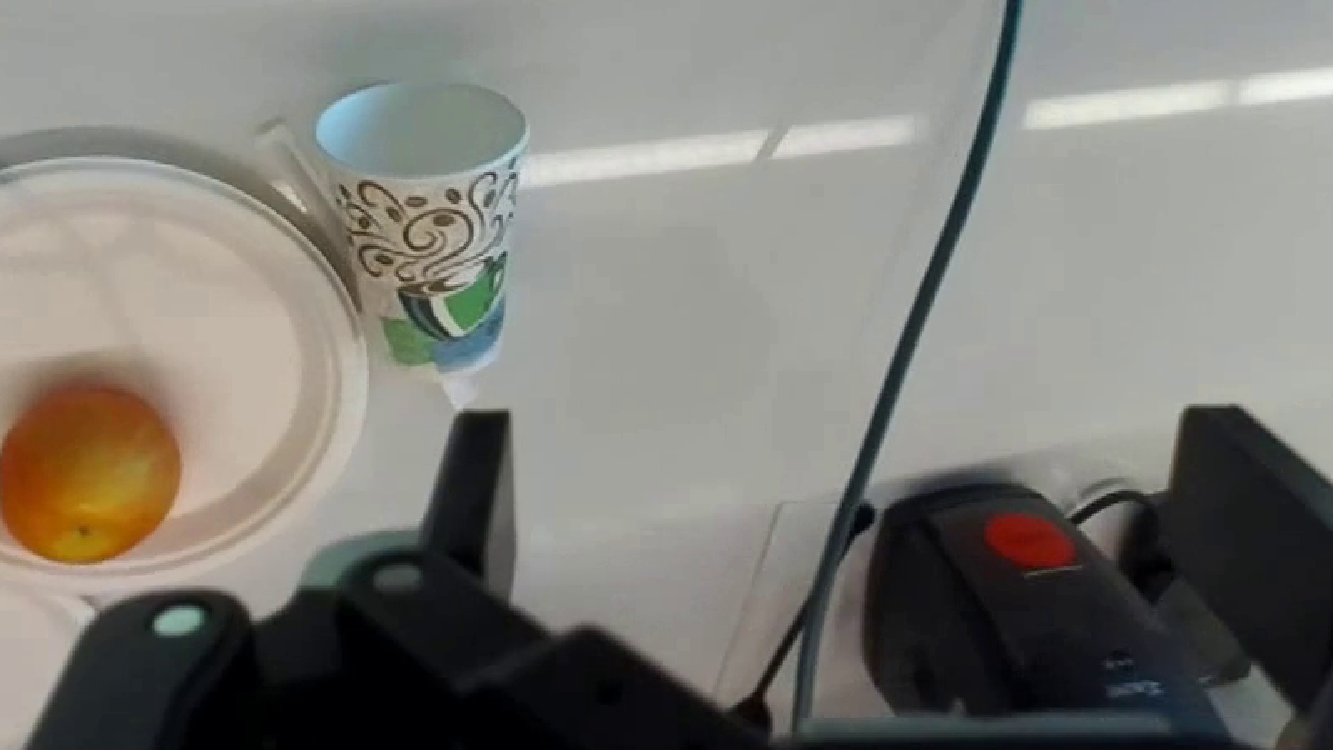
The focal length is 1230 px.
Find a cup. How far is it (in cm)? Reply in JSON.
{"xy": [420, 142], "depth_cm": 51.5}
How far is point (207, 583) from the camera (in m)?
0.635
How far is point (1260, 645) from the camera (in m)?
0.138
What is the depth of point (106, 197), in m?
0.521
